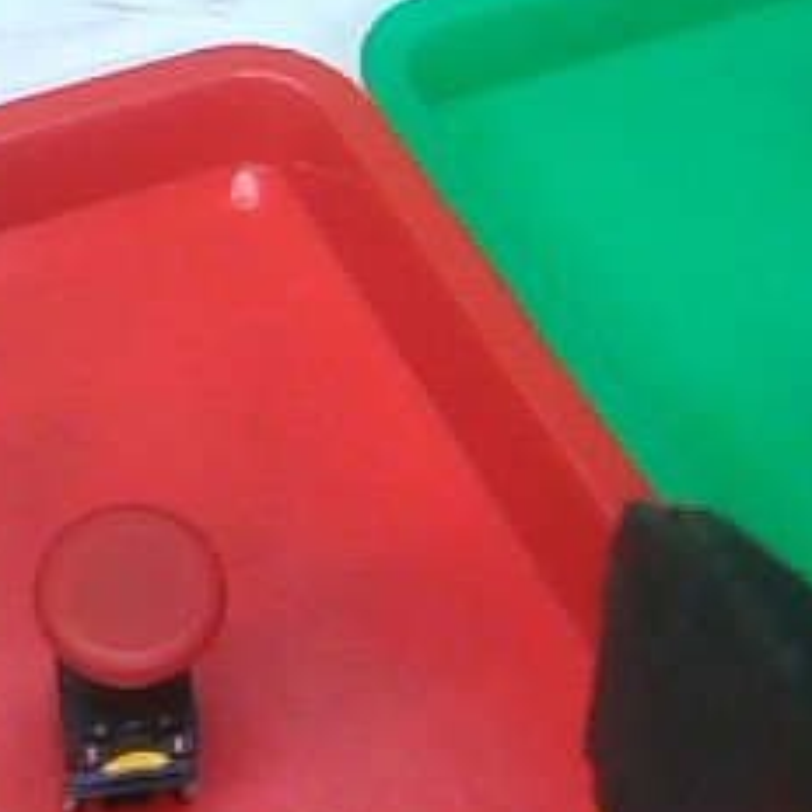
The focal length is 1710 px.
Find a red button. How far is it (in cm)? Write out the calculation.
Location: (127, 579)
Opposite edges: (102, 509), (159, 682)
Span in the image = √((159 − 102)² + (682 − 509)²) = 182 px
Physical span ≈ 3.7 cm
Depth = focal length × physical span ÷ span in the image = 1710 × 3.7 ÷ 182 = 34.8 cm
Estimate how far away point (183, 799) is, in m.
0.383
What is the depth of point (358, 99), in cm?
50.0
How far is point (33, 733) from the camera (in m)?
0.396
